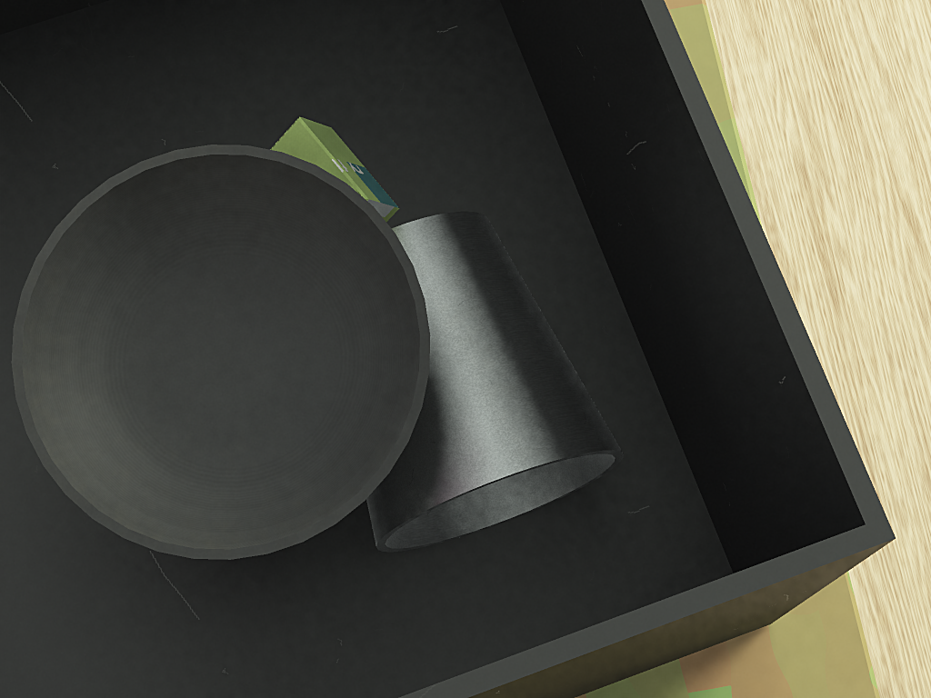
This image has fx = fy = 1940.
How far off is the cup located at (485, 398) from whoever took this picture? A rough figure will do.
Around 59 cm.
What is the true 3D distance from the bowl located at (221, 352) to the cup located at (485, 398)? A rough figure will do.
Around 8 cm, point to point.
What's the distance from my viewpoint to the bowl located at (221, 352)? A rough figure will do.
That's 60 cm.
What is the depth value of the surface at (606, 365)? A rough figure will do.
Close to 68 cm.
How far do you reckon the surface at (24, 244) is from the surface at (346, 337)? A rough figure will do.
Approximately 15 cm.
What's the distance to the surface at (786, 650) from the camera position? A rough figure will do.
It's roughly 66 cm from the lens.
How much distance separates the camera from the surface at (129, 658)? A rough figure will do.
65 cm, roughly.
